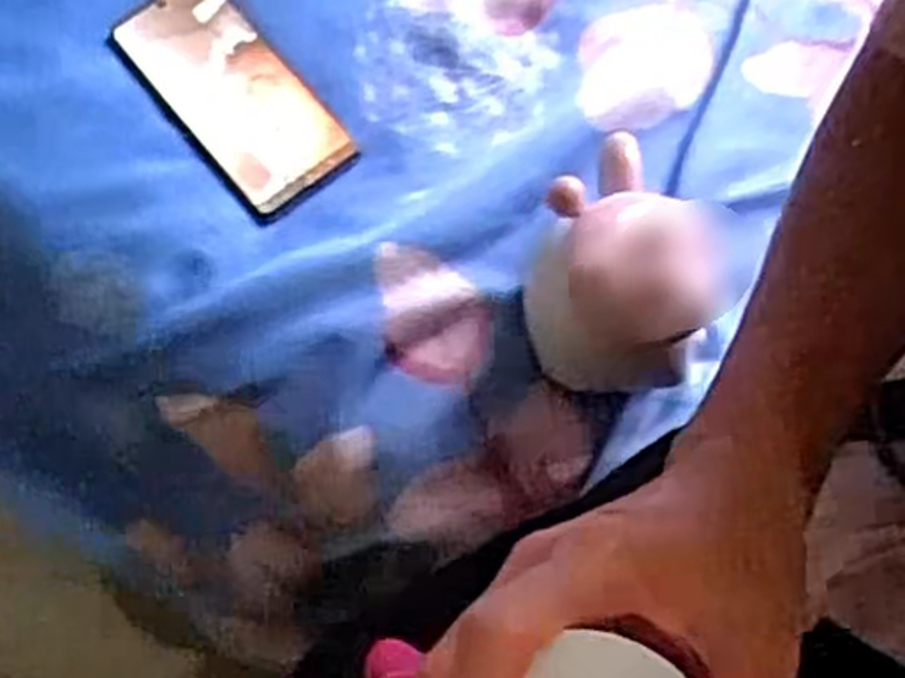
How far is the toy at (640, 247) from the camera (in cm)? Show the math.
Opposite edges: (626, 132), (626, 394)
Actual size ≈ 14.1 cm
Size in the image = 394 - 132 = 262 px
Focal length ≈ 1170 px
Distance from the camera = focal length * actual size / size in the image = 1170 * 14.1 / 262 = 63.0 cm
